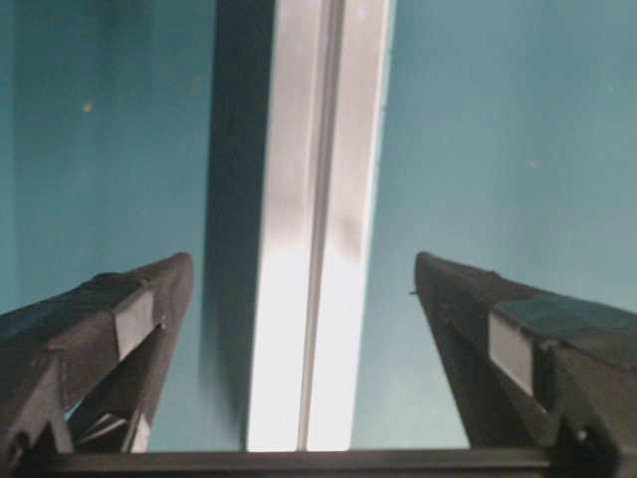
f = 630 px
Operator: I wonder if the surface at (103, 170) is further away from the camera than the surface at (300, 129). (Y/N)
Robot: Y
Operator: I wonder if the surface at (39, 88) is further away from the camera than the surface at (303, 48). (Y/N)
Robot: Y
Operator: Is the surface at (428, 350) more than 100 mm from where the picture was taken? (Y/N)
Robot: Y
